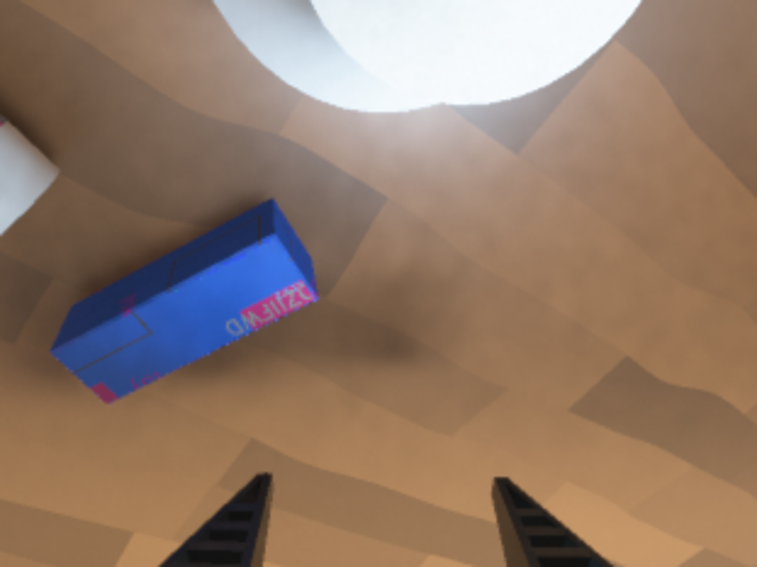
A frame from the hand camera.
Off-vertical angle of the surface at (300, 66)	28 degrees
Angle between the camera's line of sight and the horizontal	57 degrees
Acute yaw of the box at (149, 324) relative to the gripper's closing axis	28 degrees
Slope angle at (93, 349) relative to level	1 degree
